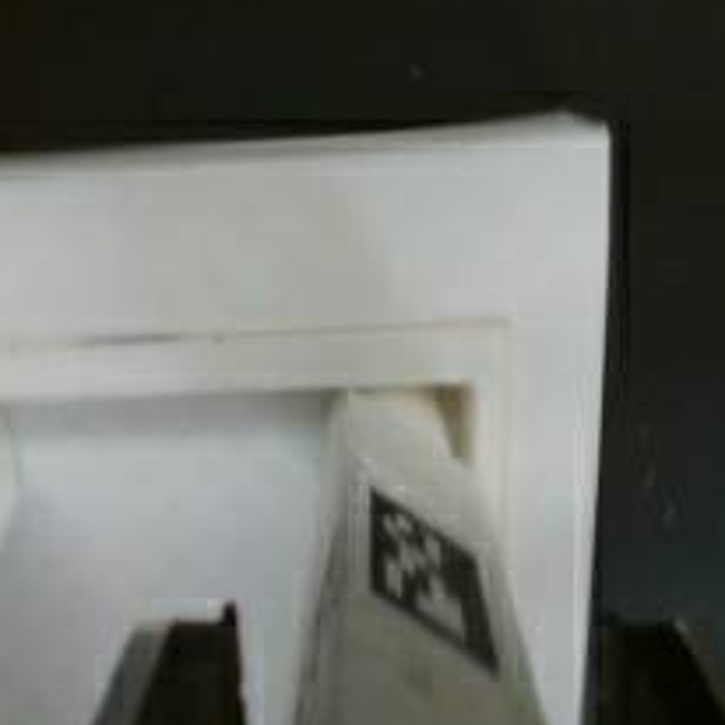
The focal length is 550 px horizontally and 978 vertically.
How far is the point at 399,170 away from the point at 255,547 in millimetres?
77

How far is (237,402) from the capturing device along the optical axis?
0.489ft

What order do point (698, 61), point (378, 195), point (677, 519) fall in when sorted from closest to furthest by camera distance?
point (378, 195) → point (698, 61) → point (677, 519)

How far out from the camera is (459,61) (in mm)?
137

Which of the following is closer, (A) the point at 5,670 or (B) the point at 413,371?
(B) the point at 413,371

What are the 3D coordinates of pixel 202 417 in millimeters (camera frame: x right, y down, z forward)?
(-43, 8, 150)

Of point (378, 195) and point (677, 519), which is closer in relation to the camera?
point (378, 195)

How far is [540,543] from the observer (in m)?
0.126

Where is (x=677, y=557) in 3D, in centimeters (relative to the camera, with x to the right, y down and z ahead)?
(9.1, 3.2, 15.8)

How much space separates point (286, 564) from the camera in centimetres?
15.7

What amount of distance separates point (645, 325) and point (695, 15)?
4.5cm

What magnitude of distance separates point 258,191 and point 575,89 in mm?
80

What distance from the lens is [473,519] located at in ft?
0.313

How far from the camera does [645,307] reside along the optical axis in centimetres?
14.6

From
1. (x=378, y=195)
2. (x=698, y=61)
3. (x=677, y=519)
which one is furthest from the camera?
(x=677, y=519)

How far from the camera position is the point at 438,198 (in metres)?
0.114

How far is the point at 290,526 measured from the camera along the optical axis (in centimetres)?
15.5

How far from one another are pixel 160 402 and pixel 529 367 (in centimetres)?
9.5

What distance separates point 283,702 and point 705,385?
129mm

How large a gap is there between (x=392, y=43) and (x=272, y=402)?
0.060m

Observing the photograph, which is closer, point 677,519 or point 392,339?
point 392,339

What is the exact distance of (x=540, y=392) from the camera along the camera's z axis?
12.0cm

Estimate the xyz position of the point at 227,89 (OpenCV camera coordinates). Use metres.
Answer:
(-0.033, -0.038, 0.138)
